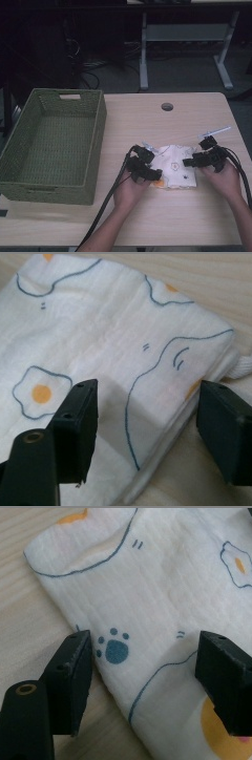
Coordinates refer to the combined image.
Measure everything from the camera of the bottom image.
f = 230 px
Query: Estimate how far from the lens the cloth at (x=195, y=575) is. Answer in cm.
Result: approx. 11.0 cm
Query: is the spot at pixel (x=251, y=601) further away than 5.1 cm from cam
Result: yes
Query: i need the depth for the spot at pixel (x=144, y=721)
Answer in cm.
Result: approx. 9.5 cm
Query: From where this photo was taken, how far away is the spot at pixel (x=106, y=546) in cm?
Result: approx. 11.4 cm
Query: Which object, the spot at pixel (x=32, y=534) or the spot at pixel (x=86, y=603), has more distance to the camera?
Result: the spot at pixel (x=32, y=534)
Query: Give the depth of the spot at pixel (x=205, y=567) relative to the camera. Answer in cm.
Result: approx. 11.1 cm
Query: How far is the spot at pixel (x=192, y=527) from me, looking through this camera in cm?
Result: approx. 11.7 cm
